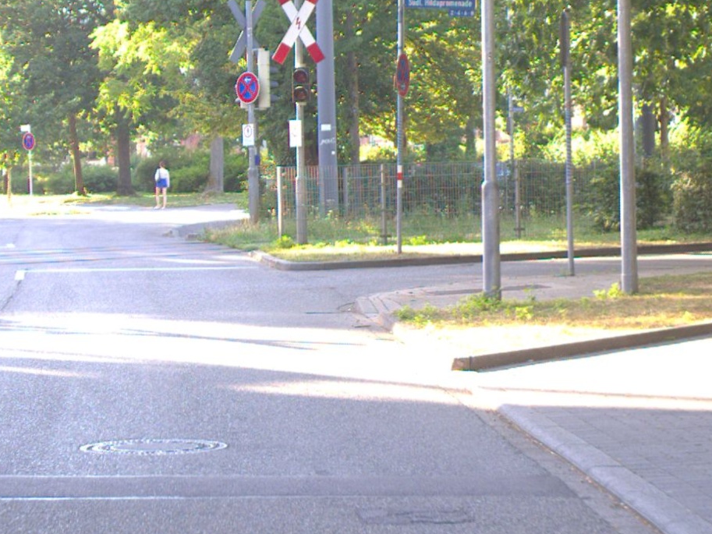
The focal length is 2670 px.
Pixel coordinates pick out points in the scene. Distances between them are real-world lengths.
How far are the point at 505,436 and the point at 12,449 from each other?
2.78m

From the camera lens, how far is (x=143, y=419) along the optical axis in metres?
15.8

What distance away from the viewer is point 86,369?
19692 mm

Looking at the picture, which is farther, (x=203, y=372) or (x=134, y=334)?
(x=134, y=334)

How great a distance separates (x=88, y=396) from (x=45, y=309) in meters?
10.6

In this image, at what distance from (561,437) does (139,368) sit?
18.7 ft

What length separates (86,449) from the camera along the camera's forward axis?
1414 cm

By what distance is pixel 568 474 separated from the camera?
13.2 m

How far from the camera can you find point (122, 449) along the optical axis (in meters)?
14.1

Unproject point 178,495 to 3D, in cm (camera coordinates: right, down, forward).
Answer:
(-80, 102, 1207)

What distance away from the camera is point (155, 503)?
1194 cm

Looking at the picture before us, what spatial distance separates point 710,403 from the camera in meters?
16.0

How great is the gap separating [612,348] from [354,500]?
814cm

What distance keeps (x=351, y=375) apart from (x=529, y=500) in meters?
6.95

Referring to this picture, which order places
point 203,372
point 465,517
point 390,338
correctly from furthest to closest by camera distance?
1. point 390,338
2. point 203,372
3. point 465,517

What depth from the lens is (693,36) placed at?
1441 inches

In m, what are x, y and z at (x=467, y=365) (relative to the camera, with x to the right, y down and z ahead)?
(0.80, 0.69, 19.18)

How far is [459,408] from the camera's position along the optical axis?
16.6 meters

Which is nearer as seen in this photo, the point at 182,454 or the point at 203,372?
the point at 182,454

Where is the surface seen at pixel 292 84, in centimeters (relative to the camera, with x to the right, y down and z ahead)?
(-122, -345, 5082)

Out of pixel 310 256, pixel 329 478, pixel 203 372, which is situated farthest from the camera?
pixel 310 256

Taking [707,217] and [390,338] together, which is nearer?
[390,338]

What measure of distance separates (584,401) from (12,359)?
5.77 meters
